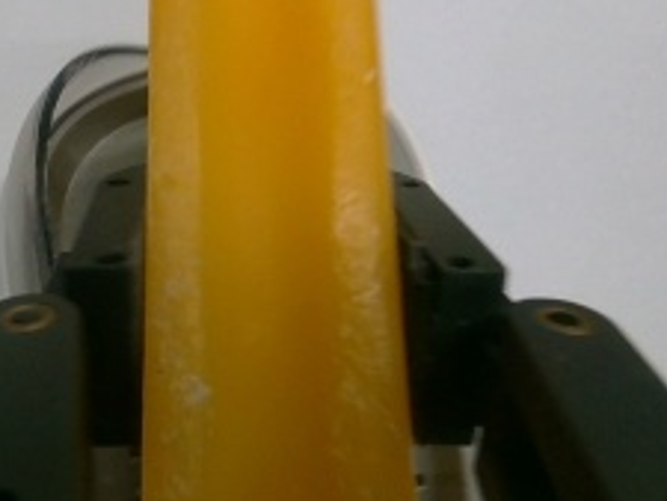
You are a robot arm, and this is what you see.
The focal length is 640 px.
3D distance between the surface at (297, 294) and the surface at (51, 392) = 3.1 cm
the surface at (490, 472) camera range = 8.3 cm
measured distance the surface at (458, 10) to the surface at (286, 214) = 17.1 cm
dist the surface at (490, 472) to the surface at (265, 54) = 6.1 cm
